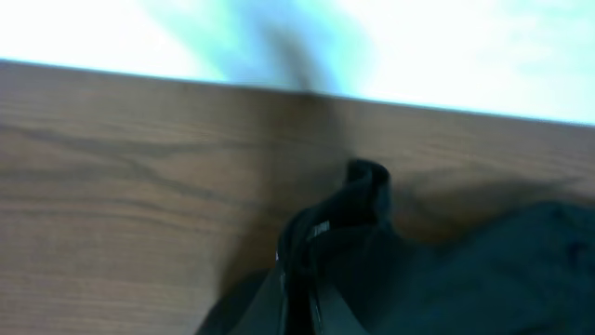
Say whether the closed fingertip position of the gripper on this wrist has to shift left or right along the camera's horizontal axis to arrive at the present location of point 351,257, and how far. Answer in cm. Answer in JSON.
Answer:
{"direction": "right", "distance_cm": 5.0}

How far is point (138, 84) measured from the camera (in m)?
0.336

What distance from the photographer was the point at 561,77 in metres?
0.279

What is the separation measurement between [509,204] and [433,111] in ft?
0.420

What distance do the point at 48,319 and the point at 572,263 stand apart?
0.495 metres

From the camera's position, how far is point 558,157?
0.340 m

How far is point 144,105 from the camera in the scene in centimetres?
32.8

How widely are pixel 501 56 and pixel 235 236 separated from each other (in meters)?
0.291

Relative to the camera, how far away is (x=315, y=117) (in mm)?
336

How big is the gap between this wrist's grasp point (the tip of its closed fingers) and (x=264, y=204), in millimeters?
212

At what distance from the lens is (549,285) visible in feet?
0.957

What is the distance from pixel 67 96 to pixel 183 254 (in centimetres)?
21.9

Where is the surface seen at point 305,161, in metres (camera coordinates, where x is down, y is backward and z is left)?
(-0.007, -0.320, -0.006)

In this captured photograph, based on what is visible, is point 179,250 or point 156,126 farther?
point 156,126

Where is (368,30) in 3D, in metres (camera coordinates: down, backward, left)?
(-0.113, -0.247, -0.056)

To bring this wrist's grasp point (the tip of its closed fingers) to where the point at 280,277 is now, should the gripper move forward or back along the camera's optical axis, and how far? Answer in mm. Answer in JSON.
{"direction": "back", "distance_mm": 18}

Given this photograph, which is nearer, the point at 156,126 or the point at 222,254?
the point at 222,254

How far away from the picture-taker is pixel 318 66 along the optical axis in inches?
11.74

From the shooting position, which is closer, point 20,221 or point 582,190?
point 20,221

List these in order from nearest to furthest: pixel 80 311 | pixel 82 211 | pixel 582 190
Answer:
pixel 80 311, pixel 82 211, pixel 582 190

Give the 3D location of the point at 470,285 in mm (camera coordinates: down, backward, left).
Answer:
(112, -286, -163)

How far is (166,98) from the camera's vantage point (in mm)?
332

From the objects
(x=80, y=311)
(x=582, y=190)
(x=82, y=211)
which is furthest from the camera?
(x=582, y=190)

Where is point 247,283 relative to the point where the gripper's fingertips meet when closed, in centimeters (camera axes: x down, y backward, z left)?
(7.3, -18.3, 4.7)

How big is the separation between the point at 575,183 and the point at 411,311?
0.239 metres

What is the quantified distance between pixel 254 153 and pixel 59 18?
21.0cm

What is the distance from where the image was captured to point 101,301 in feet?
0.884
